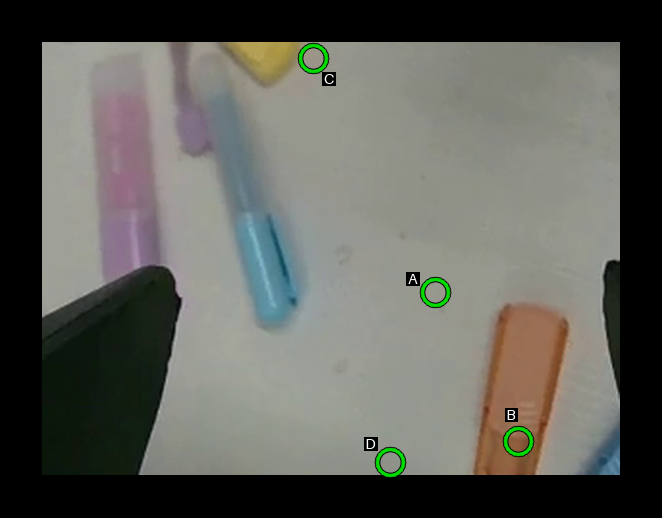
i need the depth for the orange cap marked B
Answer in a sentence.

The orange cap marked B sits about 284 mm away.

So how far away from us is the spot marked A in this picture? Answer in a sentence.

It's about 307 mm away.

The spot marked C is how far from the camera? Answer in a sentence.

The depth is 329 mm.

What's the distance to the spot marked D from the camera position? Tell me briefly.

Depth: 310 mm.

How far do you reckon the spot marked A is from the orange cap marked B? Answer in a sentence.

It's about 65 mm.

